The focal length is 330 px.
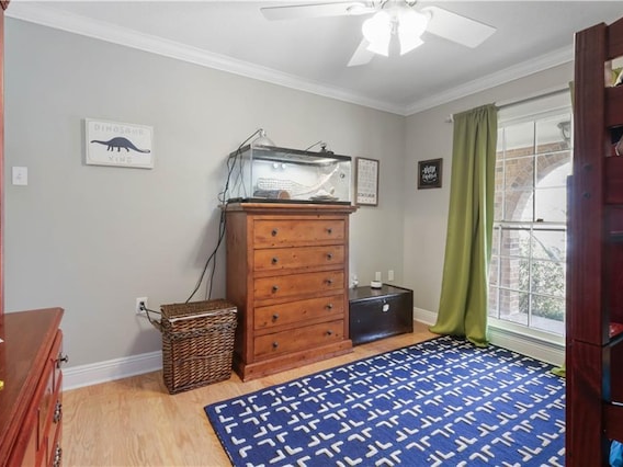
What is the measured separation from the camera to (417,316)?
3474 millimetres

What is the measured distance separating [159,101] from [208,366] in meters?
1.82

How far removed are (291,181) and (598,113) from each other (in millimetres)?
2084

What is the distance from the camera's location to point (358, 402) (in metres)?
1.89

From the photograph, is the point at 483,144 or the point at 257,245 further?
the point at 483,144

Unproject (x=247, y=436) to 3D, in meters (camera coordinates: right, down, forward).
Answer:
(-0.30, 0.96, 1.59)

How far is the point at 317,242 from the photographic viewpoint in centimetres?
247

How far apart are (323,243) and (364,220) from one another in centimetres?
103

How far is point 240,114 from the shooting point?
105 inches

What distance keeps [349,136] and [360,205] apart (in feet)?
2.25

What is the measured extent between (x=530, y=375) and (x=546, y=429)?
662mm

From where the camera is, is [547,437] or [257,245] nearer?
[547,437]

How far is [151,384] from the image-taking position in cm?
215

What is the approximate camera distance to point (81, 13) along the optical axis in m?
2.01

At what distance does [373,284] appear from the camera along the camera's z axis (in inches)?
126

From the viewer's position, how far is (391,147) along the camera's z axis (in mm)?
3551

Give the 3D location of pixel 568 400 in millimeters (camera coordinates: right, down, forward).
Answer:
(596, 387, 766)

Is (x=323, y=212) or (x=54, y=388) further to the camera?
(x=323, y=212)

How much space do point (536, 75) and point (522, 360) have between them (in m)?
2.16

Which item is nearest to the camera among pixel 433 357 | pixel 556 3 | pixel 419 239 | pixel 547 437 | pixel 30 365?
pixel 30 365

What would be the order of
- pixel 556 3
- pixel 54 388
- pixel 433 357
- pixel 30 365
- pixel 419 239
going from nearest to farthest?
1. pixel 30 365
2. pixel 54 388
3. pixel 556 3
4. pixel 433 357
5. pixel 419 239

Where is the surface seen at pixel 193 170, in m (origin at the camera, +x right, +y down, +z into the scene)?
(-0.87, -0.46, 2.48)

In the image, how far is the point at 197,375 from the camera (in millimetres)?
2088
